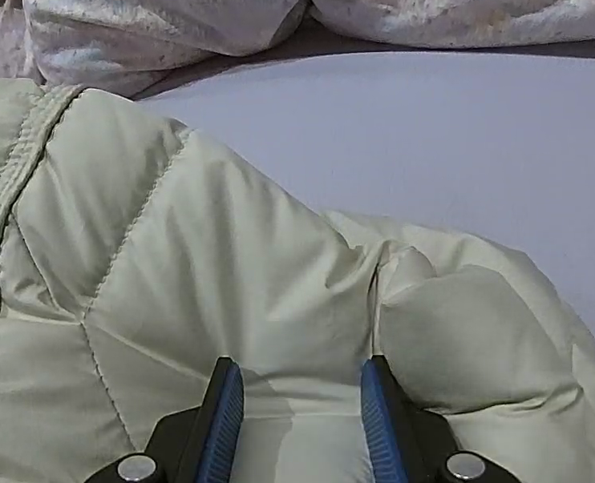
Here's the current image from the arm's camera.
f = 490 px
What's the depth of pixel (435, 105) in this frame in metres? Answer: 0.267 m
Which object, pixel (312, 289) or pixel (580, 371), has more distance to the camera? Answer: pixel (312, 289)
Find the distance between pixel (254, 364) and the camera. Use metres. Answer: 0.121 m
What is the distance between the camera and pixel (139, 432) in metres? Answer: 0.108 m
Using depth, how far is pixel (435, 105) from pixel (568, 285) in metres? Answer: 0.130 m
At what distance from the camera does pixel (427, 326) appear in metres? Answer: 0.106 m
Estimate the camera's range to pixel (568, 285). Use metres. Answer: 0.188 m
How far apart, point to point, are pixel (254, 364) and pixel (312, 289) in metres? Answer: 0.024 m
